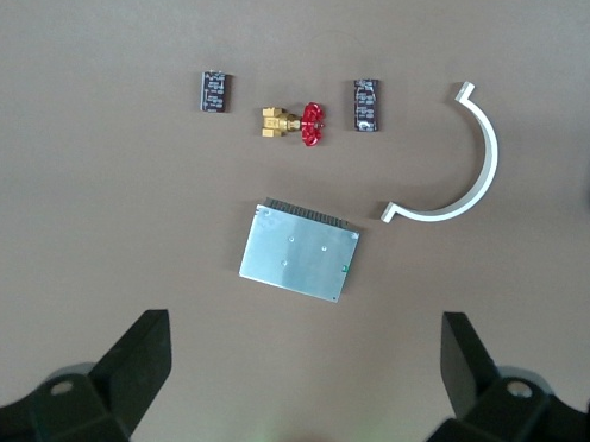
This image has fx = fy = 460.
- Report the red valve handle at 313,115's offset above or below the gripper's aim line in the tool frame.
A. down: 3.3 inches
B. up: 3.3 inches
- B. up: 3.3 inches
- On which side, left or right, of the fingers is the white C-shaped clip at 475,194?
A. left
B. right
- B. right
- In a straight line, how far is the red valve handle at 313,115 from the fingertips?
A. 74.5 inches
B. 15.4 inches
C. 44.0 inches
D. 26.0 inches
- B. 15.4 inches
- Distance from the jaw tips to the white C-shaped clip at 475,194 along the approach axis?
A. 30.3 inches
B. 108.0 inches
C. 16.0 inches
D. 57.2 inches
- C. 16.0 inches
